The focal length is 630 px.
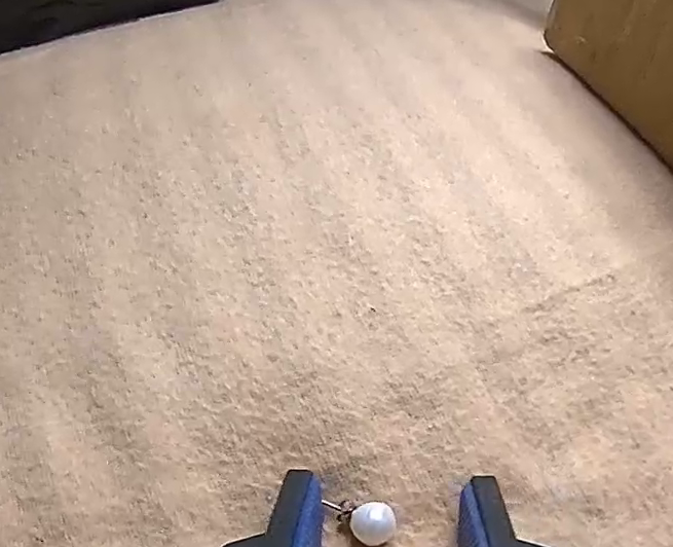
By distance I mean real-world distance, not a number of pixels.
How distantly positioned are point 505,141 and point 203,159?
0.304ft

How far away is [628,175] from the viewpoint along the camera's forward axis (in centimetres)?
19.1

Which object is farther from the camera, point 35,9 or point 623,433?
point 35,9

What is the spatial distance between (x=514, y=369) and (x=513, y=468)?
0.025 metres

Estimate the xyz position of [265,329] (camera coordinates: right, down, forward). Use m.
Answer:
(-0.016, 0.012, 0.142)

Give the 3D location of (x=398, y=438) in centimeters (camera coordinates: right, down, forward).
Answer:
(1.3, 3.4, 12.8)

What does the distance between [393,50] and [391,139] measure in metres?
0.052

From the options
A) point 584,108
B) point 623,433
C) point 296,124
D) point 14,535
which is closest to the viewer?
point 14,535

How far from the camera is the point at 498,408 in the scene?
0.441 ft

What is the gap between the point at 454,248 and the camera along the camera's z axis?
0.534 ft

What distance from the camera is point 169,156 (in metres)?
0.175

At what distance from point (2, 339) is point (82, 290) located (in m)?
0.023

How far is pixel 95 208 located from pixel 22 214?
2.2cm

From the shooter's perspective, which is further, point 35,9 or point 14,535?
point 35,9

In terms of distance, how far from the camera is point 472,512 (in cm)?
10.5

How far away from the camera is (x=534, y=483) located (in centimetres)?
12.4

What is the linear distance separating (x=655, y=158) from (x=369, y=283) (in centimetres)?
12.0

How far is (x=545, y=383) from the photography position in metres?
0.139

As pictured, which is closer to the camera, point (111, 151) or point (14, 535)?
point (14, 535)

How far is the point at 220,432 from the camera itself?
0.412ft

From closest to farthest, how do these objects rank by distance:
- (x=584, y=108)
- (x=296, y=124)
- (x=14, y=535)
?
(x=14, y=535)
(x=296, y=124)
(x=584, y=108)

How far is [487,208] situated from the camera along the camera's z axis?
173 mm

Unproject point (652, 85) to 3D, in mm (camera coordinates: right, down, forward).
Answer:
(104, -65, 187)
